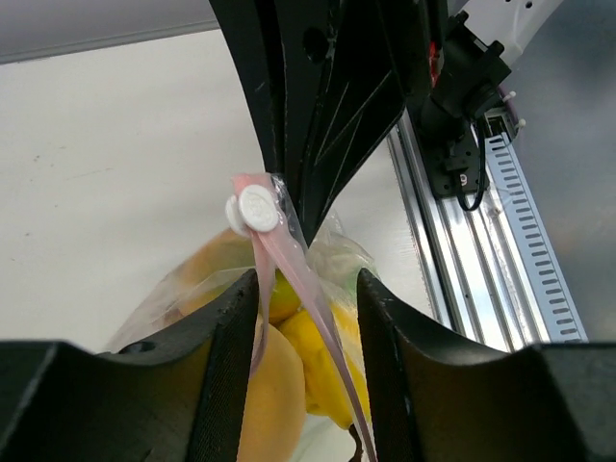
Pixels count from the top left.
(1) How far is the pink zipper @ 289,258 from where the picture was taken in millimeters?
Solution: 134 mm
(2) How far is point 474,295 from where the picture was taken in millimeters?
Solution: 427 mm
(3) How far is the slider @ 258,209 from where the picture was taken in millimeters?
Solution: 130 mm
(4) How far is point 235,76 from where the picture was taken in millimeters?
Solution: 542 mm
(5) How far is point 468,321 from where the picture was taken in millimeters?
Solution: 418 mm
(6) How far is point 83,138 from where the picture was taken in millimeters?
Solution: 518 mm
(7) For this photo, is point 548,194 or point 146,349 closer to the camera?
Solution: point 146,349
